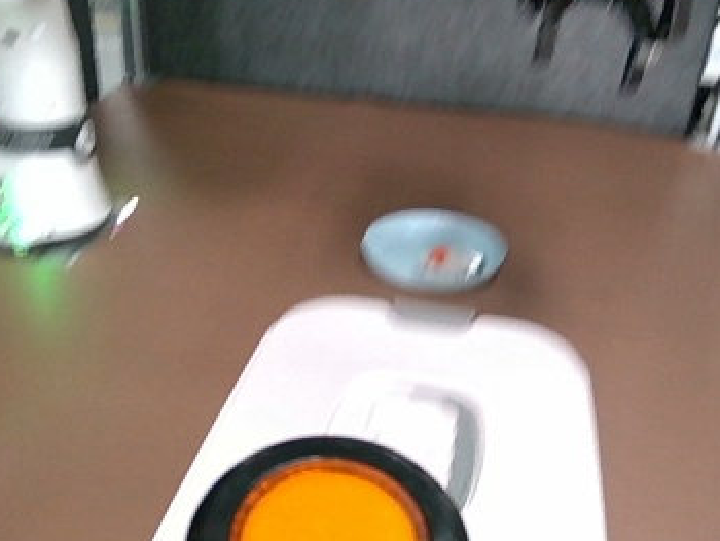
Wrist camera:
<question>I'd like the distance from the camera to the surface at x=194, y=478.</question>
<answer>approx. 45.3 cm</answer>
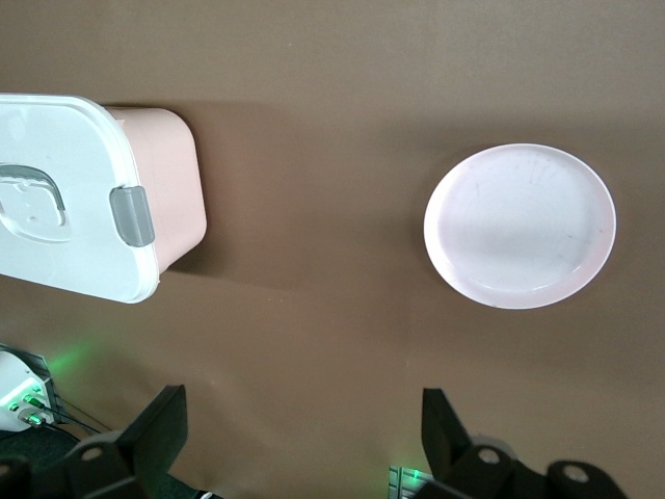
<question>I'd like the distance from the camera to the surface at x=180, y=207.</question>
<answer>approx. 51.0 cm</answer>
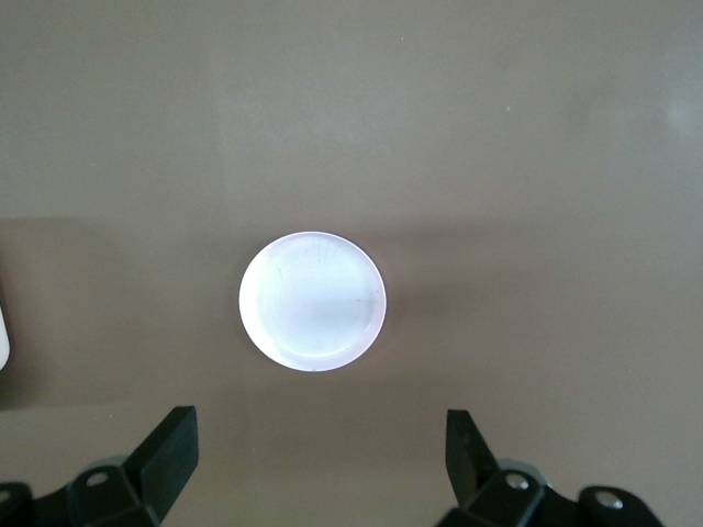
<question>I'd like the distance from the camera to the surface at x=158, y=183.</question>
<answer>approx. 51.8 cm</answer>
